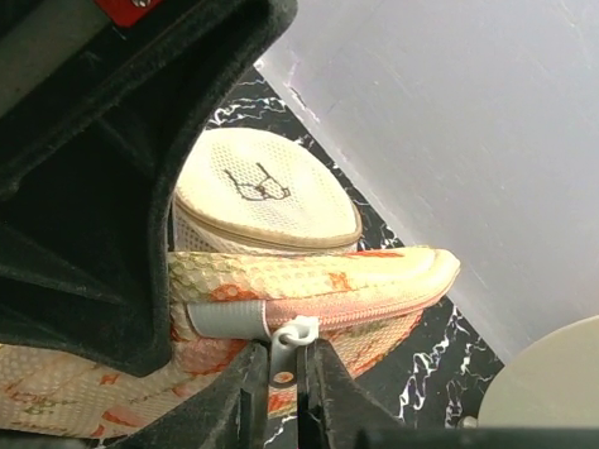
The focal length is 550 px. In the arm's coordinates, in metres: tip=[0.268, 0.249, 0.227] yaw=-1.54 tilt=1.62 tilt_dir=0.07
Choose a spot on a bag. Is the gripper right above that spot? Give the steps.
Bag: at (350, 299)
Going straight down, the gripper lands at: (282, 349)
Error right in the image ≈ 0.008 m
Error up in the image ≈ 0.006 m
Image right, in the arm's axes = (cos(yaw), sin(yaw)) = (cos(-1.54), sin(-1.54)) = (0.031, -1.000)
Image up, in the arm's axes = (-sin(yaw), cos(yaw)) = (1.000, 0.031)
Move = error right × image right + error up × image up = 0.008 × (0.031, -1.000) + 0.006 × (1.000, 0.031) = (0.006, -0.008) m
Goal = tip + move = (0.268, 0.249) + (0.006, -0.008) = (0.274, 0.241) m
Distance to move = √(0.006² + (-0.008)²) = 0.010 m
Lined up (within 0.02 m)? 0.010 < 0.02, so yes
